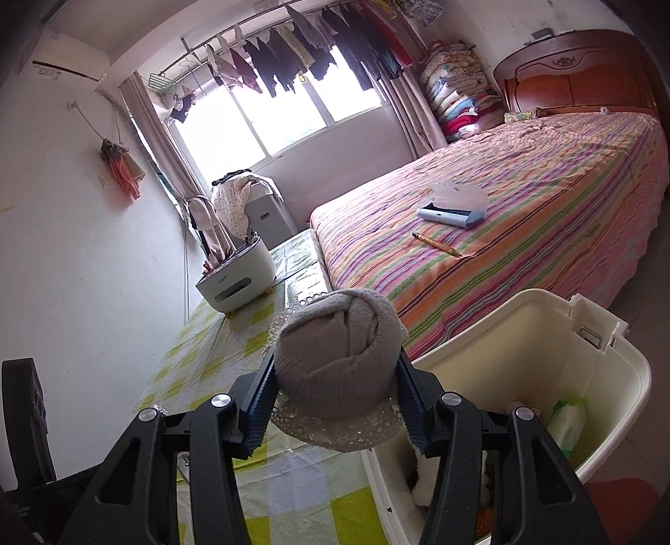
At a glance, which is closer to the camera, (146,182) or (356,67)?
(146,182)

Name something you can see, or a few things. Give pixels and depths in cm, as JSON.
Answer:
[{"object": "bin", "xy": [546, 336], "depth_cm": 18.9}]

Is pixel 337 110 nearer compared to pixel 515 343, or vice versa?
pixel 515 343

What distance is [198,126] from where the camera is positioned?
2.240 meters

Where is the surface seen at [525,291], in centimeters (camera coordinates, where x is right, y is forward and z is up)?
(18.3, 20.0, -1.6)

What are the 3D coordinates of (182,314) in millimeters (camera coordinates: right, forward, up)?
(-770, 1133, -203)

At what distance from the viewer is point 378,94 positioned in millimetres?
2447

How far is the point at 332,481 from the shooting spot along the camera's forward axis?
0.148 meters

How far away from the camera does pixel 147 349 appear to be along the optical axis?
79.3 centimetres

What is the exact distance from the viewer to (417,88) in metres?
2.188

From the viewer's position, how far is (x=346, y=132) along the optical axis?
2554mm

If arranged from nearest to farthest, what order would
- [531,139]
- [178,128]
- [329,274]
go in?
[329,274]
[531,139]
[178,128]

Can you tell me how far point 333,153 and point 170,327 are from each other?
233.8 centimetres

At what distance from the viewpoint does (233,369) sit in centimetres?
37.7

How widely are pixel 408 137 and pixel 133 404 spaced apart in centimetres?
312.5

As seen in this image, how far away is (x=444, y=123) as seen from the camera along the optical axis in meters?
2.264

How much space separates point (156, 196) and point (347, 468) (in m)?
1.792

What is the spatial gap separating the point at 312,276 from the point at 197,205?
4.807 ft
